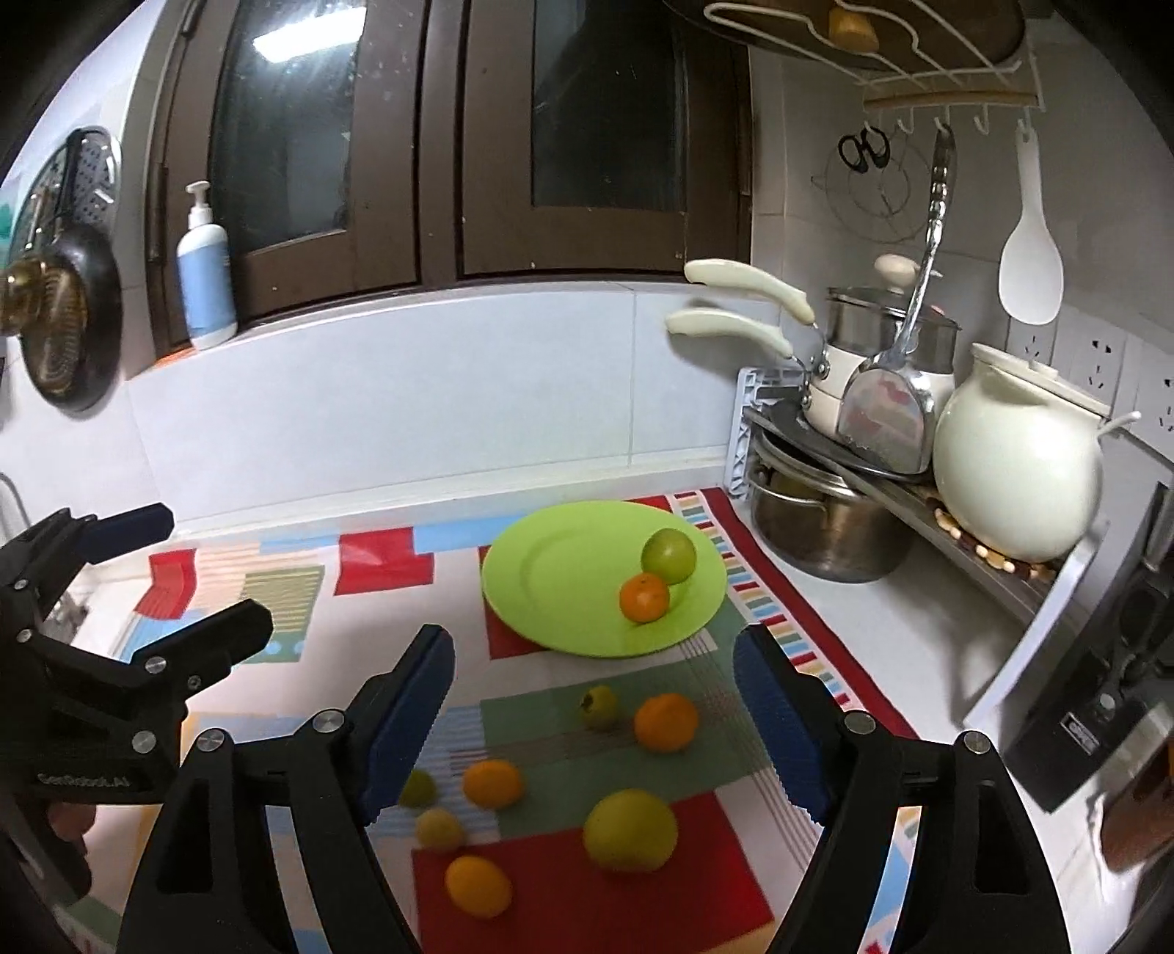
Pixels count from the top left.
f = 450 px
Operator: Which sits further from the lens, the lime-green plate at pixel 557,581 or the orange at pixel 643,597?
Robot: the lime-green plate
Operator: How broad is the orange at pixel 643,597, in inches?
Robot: 1.6 inches
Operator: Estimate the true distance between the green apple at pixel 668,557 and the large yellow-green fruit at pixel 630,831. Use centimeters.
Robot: 24.1 centimeters
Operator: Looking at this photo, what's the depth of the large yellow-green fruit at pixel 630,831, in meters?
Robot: 0.181 meters
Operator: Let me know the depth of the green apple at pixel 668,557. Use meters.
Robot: 0.388 meters
